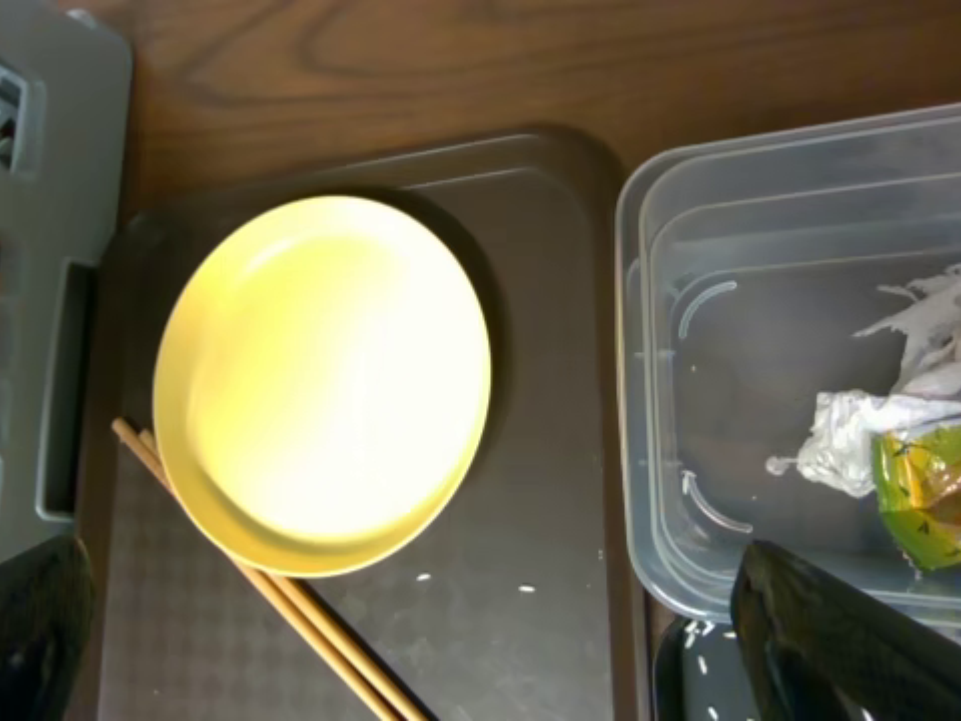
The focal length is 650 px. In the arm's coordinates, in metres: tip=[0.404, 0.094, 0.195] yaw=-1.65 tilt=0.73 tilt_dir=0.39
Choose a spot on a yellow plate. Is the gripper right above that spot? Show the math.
Yellow plate: at (323, 381)
Going straight down, the gripper lands at: (583, 529)
Error right in the picture ≈ -0.125 m
Error up in the picture ≈ 0.071 m
Picture right, in the arm's axes = (cos(yaw), sin(yaw)) = (cos(-1.65), sin(-1.65)) = (-0.079, -0.997)
Picture up, in the arm's axes = (-sin(yaw), cos(yaw)) = (0.997, -0.079)
Move = error right · picture right + error up · picture up = -0.125 · (-0.079, -0.997) + 0.071 · (0.997, -0.079) = (0.081, 0.119) m
Goal = tip + move = (0.404, 0.094) + (0.081, 0.119) = (0.485, 0.213) m
Length of the move = √(0.081² + 0.119²) = 0.144 m
Lined up (within 0.02 m)? 0.144 ≥ 0.02, so no
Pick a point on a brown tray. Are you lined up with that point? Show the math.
Brown tray: at (497, 651)
Going straight down, the gripper lands at: (583, 529)
Error right in the picture ≈ -0.039 m
Error up in the picture ≈ -0.052 m
Picture right, in the arm's axes = (cos(yaw), sin(yaw)) = (cos(-1.65), sin(-1.65)) = (-0.079, -0.997)
Picture up, in the arm's axes = (-sin(yaw), cos(yaw)) = (0.997, -0.079)
Move = error right · picture right + error up · picture up = -0.039 · (-0.079, -0.997) + (-0.052) · (0.997, -0.079) = (-0.049, 0.043) m
Goal = tip + move = (0.404, 0.094) + (-0.049, 0.043) = (0.355, 0.137) m
Length of the move = √((-0.049)² + 0.043²) = 0.065 m
Lined up (within 0.02 m)? 0.065 ≥ 0.02, so no
